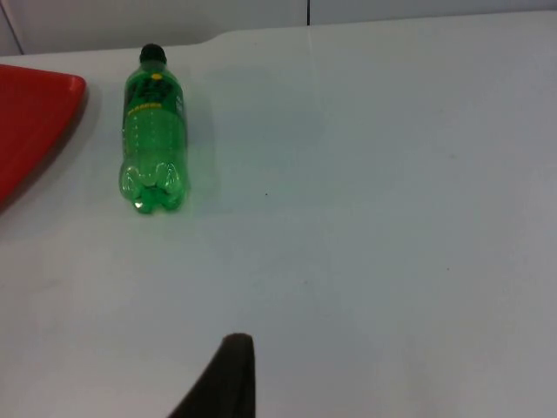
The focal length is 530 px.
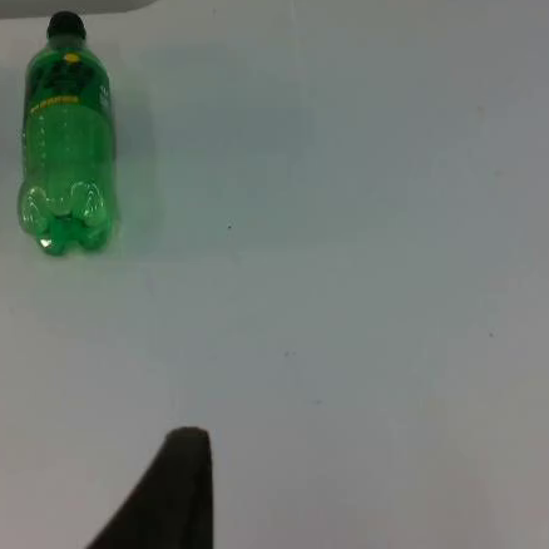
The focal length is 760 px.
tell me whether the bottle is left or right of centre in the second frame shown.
left
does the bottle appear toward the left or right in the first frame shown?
left
